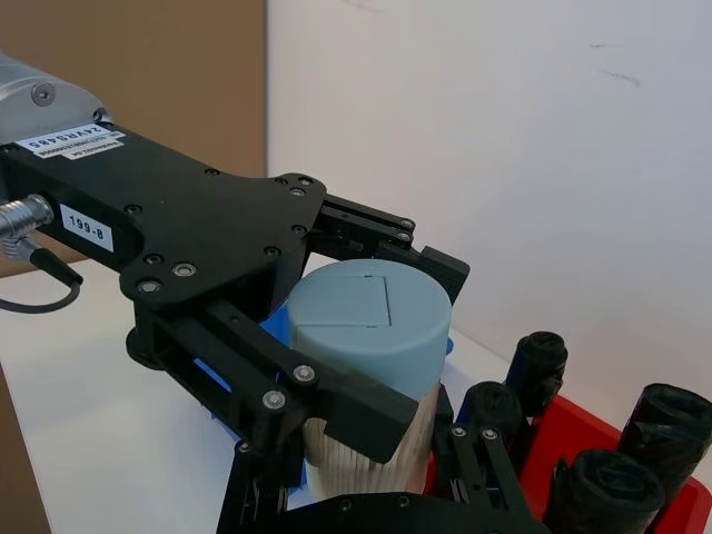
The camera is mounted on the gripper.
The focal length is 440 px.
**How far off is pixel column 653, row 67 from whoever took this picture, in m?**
0.375 metres or so.

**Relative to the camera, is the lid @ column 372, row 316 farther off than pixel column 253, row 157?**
no

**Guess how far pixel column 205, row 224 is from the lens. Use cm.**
It's roughly 12.8 centimetres from the lens.

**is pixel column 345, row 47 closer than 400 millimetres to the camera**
no

